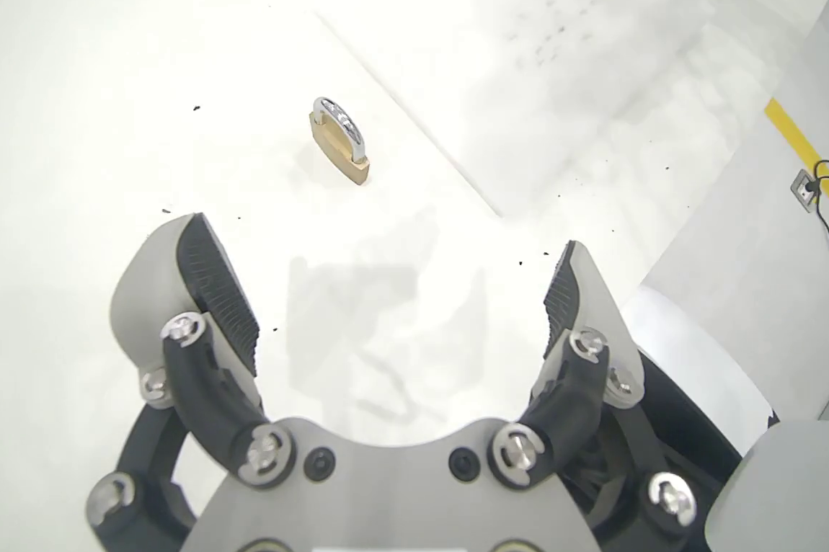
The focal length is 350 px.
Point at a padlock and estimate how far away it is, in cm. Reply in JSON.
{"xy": [340, 150], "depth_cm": 20.1}
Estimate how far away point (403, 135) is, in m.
0.237
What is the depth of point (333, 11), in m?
0.242
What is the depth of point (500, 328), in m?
0.232
